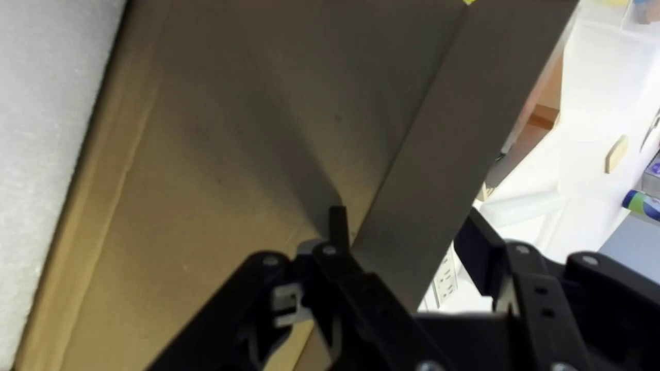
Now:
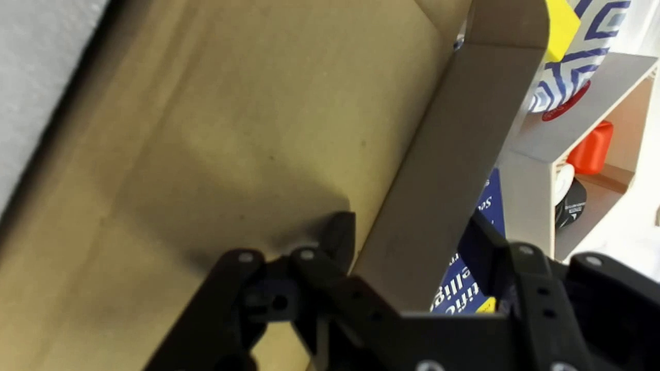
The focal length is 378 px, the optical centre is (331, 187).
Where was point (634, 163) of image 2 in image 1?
[558, 101]
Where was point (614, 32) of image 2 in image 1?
out of view
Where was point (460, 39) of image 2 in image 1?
out of view
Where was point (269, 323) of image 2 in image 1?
on the gripper
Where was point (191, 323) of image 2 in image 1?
on the gripper
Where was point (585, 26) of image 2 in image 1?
out of view
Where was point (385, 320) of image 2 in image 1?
on the gripper
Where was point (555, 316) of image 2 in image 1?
on the gripper
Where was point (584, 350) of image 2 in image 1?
on the gripper
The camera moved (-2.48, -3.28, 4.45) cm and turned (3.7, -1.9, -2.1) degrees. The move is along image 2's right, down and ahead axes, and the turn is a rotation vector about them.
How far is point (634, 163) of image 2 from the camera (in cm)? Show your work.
Match in image 1: (558, 101)
Lens distortion: small
Without the rotation = (558, 101) rotated by (-3.7, 1.9, 2.1) degrees = (575, 133)
Parallax in x = 575 - 634 = -59 px
Pixels from centre = 575 - 331 = 244 px
Depth = (focal length · move right - pixels from centre · move ahead) / parallax = (378 · (-2.48) - 244 · 4.45) / (-59) = (-937.44 - 1085.8) / (-59) = -2023.24 / (-59) = 34.3 cm
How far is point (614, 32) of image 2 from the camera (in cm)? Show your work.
Match in image 1: out of view, so can't triangulate
Estimated depth ≈ 27.8 cm
